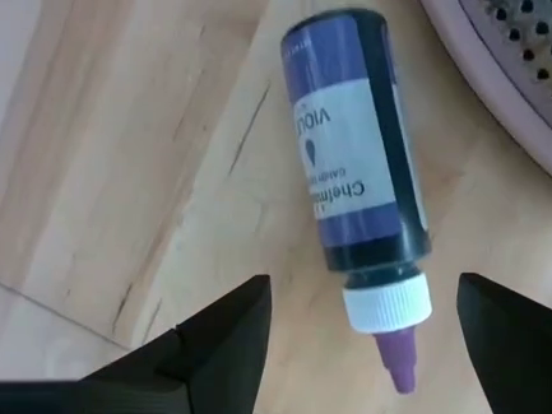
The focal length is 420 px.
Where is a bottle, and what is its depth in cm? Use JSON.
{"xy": [341, 78], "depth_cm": 11.9}
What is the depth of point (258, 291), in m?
0.094
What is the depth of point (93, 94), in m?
0.149
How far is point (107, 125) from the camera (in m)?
0.149
